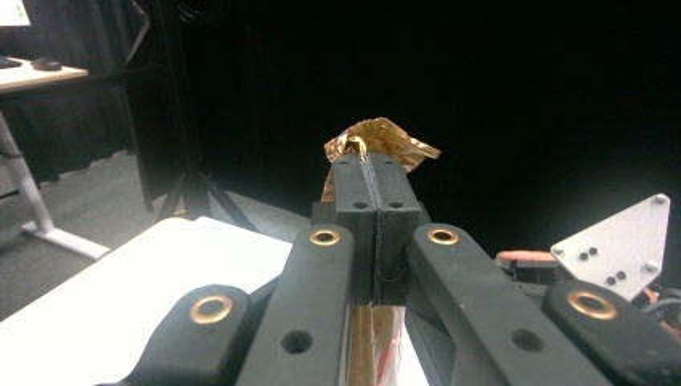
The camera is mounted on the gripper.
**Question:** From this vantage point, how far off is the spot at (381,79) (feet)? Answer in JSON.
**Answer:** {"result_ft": 3.7}

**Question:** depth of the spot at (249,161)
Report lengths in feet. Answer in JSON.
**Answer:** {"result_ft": 5.0}

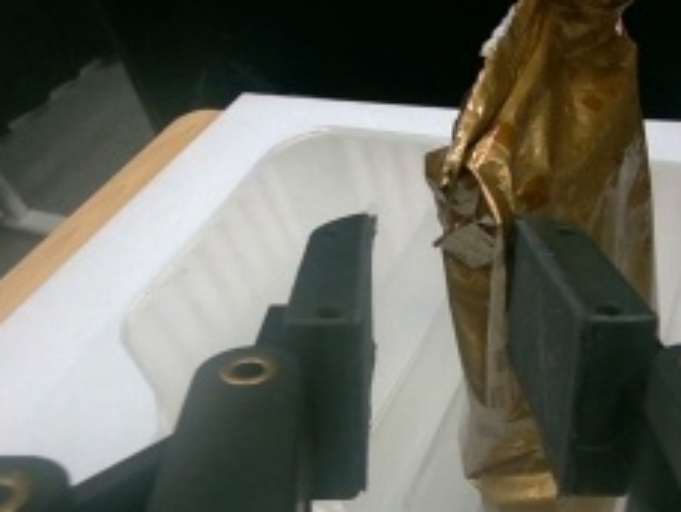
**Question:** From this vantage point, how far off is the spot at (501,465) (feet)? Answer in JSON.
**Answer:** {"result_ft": 0.5}

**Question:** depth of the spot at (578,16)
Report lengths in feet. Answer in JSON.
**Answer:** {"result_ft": 0.5}

